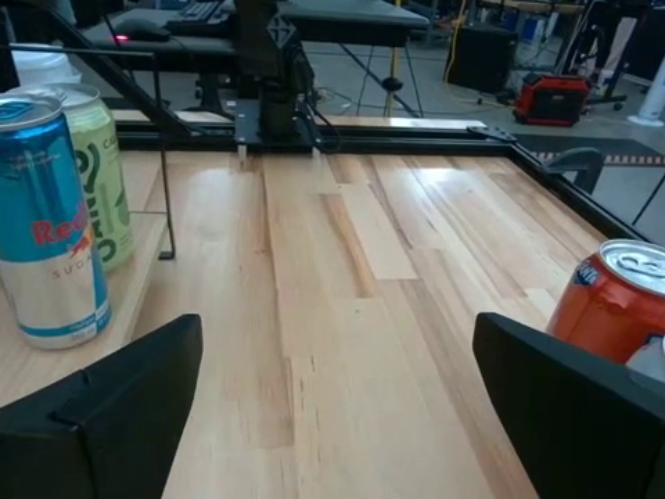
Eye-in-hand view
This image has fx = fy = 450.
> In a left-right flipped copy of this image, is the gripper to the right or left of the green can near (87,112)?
Left.
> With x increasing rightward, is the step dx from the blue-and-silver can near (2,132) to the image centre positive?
Yes.
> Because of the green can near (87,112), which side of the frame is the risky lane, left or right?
Left.
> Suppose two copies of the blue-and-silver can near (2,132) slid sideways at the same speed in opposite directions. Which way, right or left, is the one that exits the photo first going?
Left.
